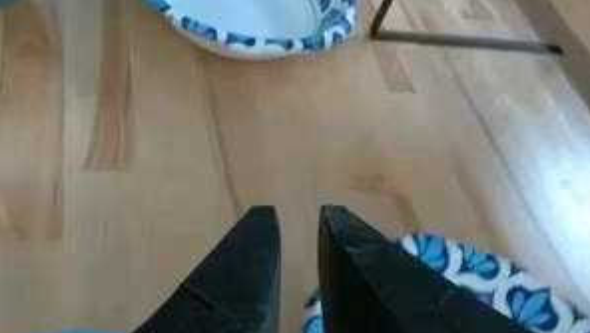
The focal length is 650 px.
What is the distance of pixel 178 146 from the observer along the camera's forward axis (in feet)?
1.346

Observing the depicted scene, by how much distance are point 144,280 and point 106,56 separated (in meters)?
0.177

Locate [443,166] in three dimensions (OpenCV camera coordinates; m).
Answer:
(0.104, -0.001, 0.470)

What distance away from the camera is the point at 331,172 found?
43.4 centimetres

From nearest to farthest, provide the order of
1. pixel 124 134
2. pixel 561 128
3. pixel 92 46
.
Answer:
1. pixel 124 134
2. pixel 92 46
3. pixel 561 128

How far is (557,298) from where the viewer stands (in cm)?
36.2

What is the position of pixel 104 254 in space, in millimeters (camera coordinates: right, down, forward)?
(-104, 47, 348)

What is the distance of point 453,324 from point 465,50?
1.752 ft

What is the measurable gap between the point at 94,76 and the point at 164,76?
0.048 meters

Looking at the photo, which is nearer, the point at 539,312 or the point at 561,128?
the point at 539,312

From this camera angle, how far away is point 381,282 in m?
0.079

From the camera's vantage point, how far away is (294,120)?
455mm

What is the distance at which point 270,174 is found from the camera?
417 millimetres

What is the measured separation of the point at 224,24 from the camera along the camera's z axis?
19.56 inches

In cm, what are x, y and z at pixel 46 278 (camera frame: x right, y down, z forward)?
(-12.8, 5.7, 32.9)

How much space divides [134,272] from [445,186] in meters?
0.223

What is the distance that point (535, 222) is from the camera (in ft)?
1.503

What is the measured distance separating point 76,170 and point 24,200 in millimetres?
36

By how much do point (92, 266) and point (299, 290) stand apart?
4.51 inches

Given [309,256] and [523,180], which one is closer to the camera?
[309,256]

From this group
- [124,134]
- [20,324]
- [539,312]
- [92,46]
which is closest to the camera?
[20,324]

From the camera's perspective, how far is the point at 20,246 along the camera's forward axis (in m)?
0.336

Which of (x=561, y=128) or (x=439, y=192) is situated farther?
(x=561, y=128)
